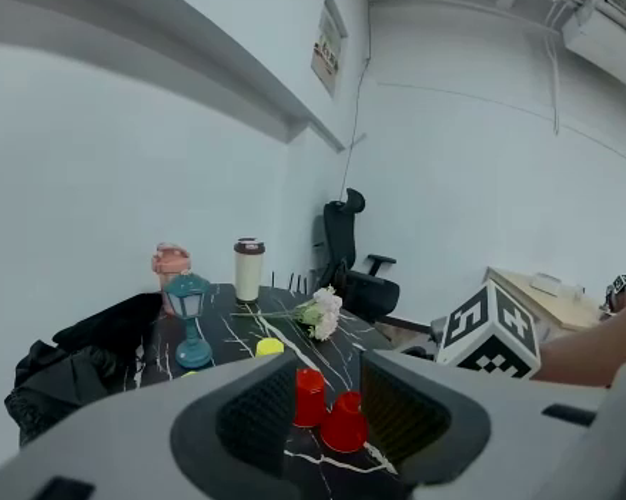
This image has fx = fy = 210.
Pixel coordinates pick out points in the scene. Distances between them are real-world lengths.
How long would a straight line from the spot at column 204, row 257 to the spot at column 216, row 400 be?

83.0 cm

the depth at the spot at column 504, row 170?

128.0 cm

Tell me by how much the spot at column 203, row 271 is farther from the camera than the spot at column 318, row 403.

51.4 cm

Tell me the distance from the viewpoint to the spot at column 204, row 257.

79.6 cm

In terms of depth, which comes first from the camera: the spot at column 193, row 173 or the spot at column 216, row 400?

The spot at column 216, row 400

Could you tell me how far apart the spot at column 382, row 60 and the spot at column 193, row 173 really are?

185.8 cm

